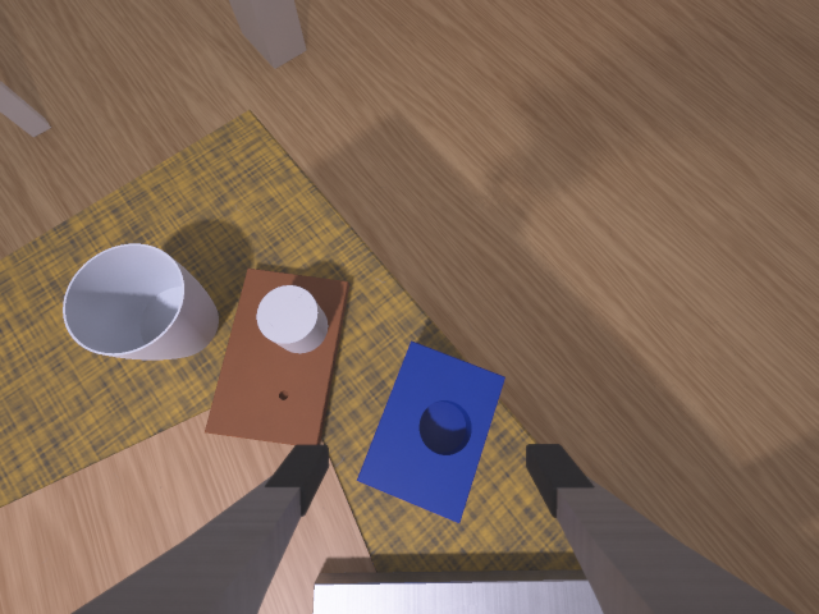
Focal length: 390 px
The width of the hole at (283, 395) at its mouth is 0.5 cm.
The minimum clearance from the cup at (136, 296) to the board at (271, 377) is 1.1 cm.
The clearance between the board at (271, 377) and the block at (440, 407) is 2.9 cm.
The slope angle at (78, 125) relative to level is 0 deg.
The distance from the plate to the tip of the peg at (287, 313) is 3.1 cm.
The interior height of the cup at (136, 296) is 4.7 cm.
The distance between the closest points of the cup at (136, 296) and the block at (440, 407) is 10.8 cm.
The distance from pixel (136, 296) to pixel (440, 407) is 18.6 cm.
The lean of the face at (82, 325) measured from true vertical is 2 deg.
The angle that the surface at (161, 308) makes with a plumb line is 90 deg.
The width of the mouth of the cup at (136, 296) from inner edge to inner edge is 5.4 cm.
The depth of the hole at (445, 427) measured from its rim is 1.5 cm.
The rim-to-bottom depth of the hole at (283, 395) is 0.4 cm.
